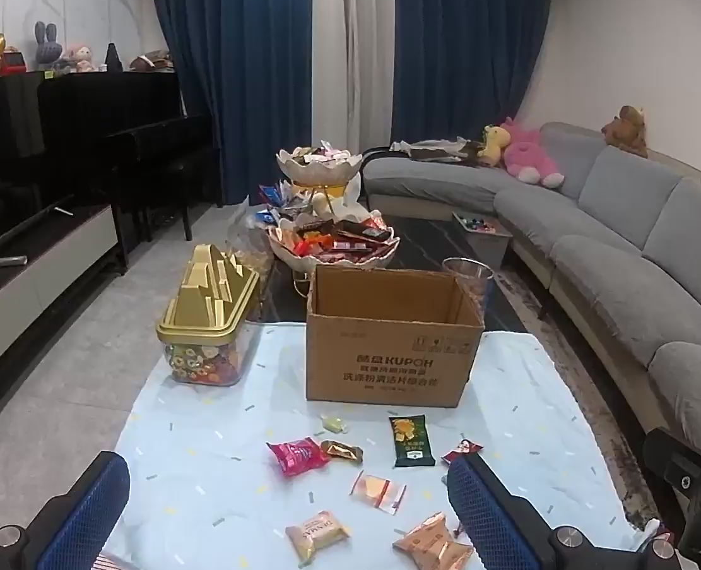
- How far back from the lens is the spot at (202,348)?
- 52.0 cm
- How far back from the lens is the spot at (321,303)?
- 62.4 cm
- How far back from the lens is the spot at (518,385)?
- 60.4 cm
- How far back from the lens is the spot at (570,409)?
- 55.2 cm
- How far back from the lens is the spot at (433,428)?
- 51.1 cm
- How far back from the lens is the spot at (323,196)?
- 116.3 cm
